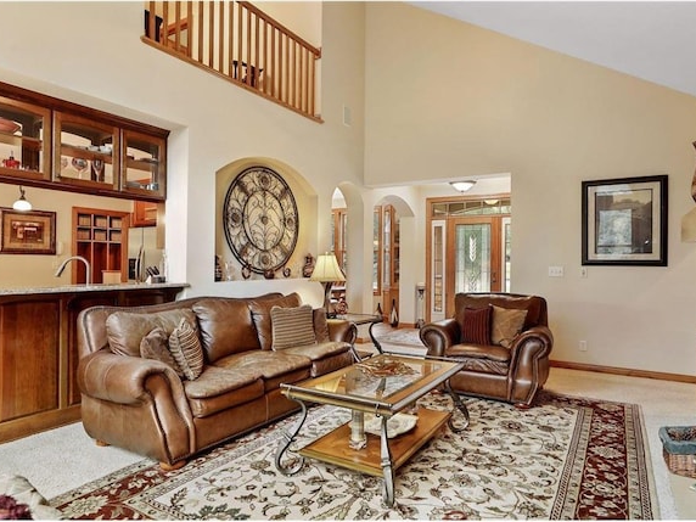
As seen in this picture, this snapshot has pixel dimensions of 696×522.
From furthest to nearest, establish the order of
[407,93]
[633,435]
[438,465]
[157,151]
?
[407,93]
[157,151]
[633,435]
[438,465]

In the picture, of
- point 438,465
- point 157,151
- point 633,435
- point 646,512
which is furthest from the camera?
point 157,151

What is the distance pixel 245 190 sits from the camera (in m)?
5.11

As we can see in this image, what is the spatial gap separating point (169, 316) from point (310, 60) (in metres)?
4.04

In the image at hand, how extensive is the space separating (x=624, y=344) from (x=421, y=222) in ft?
14.0

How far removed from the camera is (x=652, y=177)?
4.88m

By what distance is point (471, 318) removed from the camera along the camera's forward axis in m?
4.44

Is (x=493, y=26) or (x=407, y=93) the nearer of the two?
(x=493, y=26)

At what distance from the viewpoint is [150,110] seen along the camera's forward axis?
3883mm

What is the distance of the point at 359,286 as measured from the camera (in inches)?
275

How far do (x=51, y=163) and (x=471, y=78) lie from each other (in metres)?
4.90

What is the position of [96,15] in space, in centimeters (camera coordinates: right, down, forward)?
(-195, -190, 352)

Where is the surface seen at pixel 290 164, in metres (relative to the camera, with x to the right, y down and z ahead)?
(-0.69, -1.15, 5.41)

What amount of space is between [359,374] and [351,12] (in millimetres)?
5567

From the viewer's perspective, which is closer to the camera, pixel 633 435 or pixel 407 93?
pixel 633 435

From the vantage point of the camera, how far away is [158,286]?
3.99m

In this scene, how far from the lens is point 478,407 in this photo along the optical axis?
12.5ft

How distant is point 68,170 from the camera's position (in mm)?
3601

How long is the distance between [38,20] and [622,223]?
18.8ft

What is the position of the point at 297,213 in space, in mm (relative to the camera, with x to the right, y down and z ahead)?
(-655, -617, 5873)

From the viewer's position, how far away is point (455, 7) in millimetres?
4303

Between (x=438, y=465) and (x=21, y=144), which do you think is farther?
(x=21, y=144)

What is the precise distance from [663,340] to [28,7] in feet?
21.2
